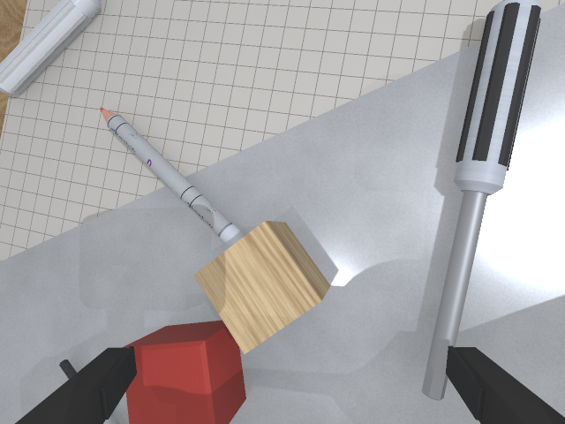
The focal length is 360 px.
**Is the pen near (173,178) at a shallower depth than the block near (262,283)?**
No

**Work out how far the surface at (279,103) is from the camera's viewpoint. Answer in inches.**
6.2 in

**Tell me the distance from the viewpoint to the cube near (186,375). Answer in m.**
0.124 m

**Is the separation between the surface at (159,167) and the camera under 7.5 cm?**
No

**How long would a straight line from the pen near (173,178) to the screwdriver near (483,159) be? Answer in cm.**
12.1 cm

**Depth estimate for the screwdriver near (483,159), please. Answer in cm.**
12.1 cm

